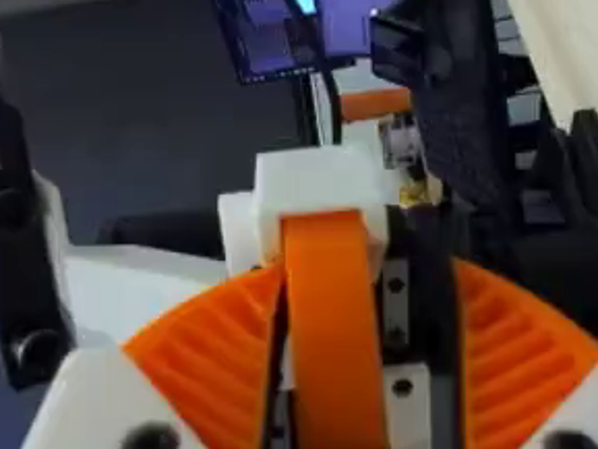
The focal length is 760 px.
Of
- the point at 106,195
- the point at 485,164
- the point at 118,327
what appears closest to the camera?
the point at 118,327

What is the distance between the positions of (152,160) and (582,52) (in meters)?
2.271

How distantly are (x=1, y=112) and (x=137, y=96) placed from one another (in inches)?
100.65

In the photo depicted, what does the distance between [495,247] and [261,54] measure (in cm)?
174.9

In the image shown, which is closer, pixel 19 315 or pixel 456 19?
pixel 19 315

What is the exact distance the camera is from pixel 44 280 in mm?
326

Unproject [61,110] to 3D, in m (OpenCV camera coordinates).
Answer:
(-0.861, -0.414, 2.813)

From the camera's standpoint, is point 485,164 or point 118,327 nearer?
point 118,327

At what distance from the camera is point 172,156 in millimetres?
2624

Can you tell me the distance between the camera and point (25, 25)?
306.9 cm

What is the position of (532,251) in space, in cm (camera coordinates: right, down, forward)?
(12.9, 1.5, 41.1)

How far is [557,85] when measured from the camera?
0.531m

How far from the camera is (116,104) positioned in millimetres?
2781

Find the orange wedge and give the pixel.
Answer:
[334, 338]

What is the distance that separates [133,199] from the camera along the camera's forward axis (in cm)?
255.7

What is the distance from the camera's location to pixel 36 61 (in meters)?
2.965

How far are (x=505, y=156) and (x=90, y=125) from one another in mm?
2284

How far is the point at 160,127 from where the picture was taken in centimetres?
269.8
